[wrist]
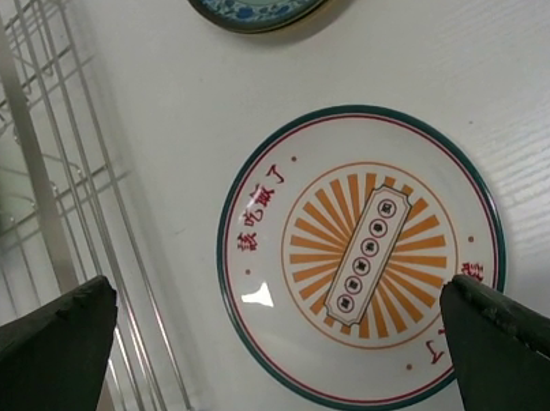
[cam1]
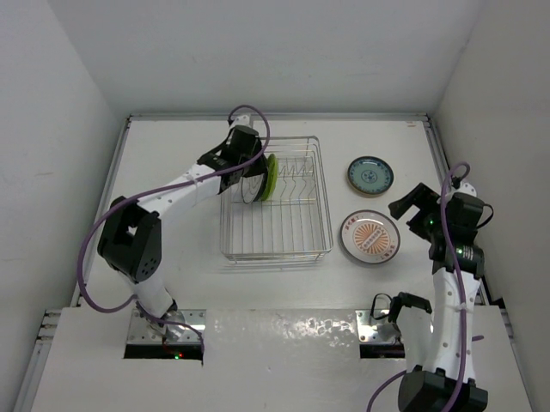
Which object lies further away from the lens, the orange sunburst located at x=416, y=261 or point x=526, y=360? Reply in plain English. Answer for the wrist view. Looks like the orange sunburst located at x=416, y=261.
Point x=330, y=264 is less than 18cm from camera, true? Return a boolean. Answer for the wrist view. False
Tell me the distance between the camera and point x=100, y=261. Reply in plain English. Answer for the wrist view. It's 43.4cm away.
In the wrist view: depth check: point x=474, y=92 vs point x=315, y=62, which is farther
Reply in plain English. Farther: point x=315, y=62
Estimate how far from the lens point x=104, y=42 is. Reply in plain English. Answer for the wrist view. 43.9cm or so.
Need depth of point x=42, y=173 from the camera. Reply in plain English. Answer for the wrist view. About 32.1cm.
